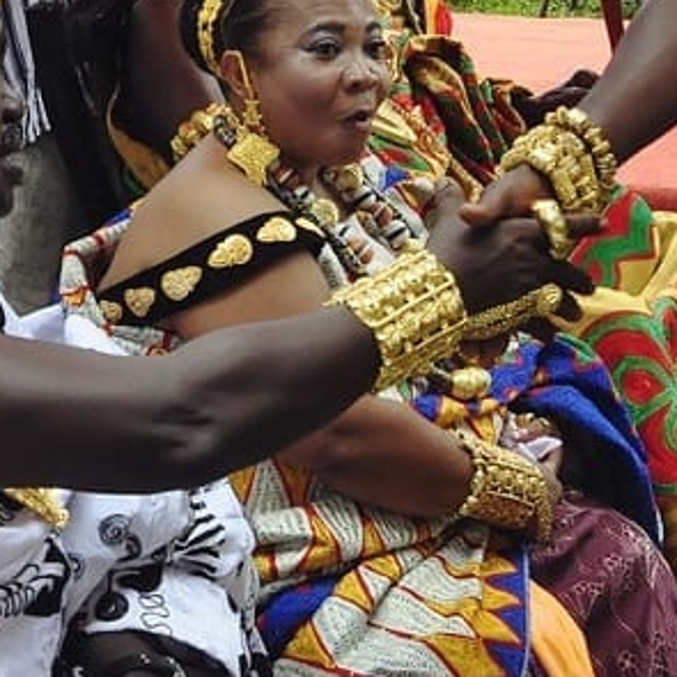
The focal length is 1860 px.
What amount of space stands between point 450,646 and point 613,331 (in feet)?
3.80

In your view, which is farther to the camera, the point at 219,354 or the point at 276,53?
the point at 276,53

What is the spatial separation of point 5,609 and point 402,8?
2.50m

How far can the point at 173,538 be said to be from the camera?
7.63 ft

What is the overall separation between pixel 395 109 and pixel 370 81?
1057 mm

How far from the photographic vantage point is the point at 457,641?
2638 mm

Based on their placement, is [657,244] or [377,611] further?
[657,244]

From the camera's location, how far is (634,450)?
327 centimetres

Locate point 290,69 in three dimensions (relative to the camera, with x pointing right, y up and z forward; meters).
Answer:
(-0.08, 0.42, 2.86)

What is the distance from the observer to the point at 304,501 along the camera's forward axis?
2.76m

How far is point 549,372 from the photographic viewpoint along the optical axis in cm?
331

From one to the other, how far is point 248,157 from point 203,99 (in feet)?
3.14

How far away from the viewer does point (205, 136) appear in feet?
9.82

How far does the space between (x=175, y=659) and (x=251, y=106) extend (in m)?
0.98

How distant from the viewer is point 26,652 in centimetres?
202

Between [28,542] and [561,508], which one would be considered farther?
[561,508]

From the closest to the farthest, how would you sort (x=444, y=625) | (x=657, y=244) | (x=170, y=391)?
1. (x=170, y=391)
2. (x=444, y=625)
3. (x=657, y=244)

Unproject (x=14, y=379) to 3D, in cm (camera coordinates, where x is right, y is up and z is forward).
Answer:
(-30, -4, 174)

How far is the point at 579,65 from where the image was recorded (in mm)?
6964

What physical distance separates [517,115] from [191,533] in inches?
84.0

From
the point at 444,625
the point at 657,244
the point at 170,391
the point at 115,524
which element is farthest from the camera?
the point at 657,244

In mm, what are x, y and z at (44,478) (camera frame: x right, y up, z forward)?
(-275, -130, 1779)

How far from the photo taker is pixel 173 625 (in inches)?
90.0
